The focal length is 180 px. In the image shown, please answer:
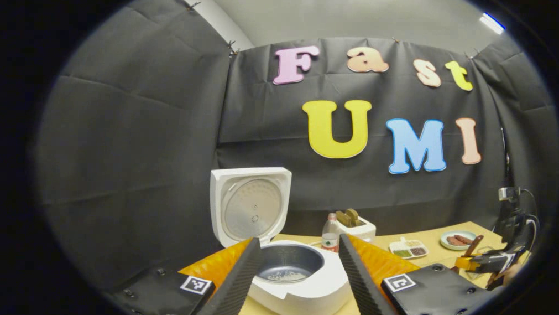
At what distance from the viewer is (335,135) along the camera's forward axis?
2.848 feet

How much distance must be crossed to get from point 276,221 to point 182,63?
3.247ft

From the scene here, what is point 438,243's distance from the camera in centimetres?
46.5

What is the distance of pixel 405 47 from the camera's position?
2.488ft

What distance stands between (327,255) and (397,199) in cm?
58.9

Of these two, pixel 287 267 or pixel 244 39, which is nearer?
pixel 287 267

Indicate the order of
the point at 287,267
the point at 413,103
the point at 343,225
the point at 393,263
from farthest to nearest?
1. the point at 413,103
2. the point at 343,225
3. the point at 287,267
4. the point at 393,263

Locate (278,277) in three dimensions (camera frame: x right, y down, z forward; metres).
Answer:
(-0.016, 0.440, 0.450)

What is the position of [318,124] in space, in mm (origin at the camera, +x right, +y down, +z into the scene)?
(200, -193, 882)

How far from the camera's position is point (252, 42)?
7.963 ft

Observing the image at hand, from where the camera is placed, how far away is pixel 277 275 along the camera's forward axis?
0.46 metres

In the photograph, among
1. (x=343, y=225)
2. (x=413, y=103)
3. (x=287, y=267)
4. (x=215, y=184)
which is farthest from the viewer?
(x=413, y=103)

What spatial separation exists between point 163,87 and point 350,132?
0.97 metres

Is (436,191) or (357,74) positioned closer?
(436,191)

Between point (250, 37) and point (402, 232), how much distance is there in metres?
3.42

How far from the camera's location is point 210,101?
100.8 cm

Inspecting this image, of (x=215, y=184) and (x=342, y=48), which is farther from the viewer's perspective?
(x=342, y=48)

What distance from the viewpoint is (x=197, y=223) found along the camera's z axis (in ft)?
2.68

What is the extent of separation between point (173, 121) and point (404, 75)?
1324 mm

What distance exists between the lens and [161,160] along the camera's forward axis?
663mm

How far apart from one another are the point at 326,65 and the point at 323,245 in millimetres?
1097

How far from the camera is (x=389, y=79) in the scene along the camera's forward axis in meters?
0.80

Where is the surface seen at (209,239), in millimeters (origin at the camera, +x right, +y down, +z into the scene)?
(-425, 530, 871)
